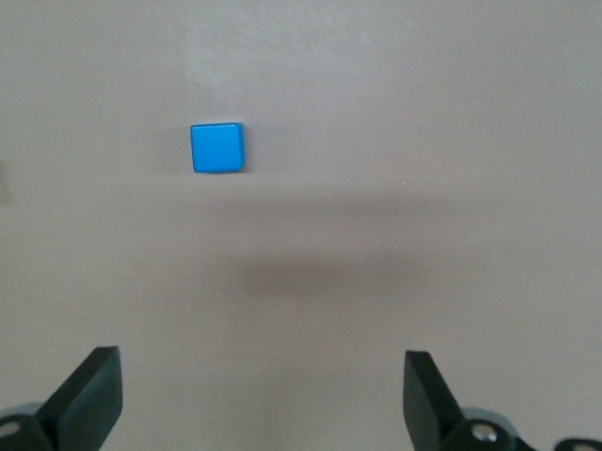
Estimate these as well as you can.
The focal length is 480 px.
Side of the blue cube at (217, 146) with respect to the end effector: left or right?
Left!

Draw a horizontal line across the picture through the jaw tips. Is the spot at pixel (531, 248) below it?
No.

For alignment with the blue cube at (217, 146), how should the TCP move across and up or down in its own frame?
The gripper should go 70 mm left and 60 mm up.

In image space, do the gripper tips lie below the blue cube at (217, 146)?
Yes.

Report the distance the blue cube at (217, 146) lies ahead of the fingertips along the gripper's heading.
348 mm along the approach axis.

